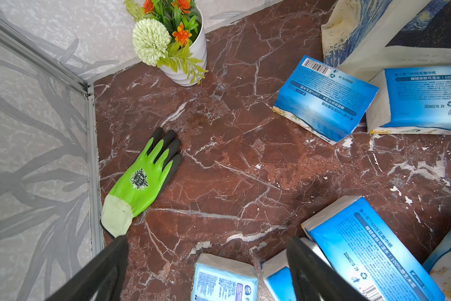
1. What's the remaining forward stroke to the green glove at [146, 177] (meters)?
0.243 m forward.
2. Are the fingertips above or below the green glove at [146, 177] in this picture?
Below.
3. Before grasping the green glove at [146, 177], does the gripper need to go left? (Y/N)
Y
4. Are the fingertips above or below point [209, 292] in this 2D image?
Above.
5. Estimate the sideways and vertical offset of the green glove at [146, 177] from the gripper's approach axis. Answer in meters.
0.137 m left / 0.130 m down.
